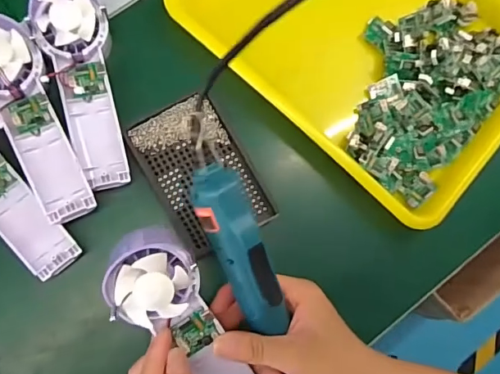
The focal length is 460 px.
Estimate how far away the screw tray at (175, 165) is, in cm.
42.4
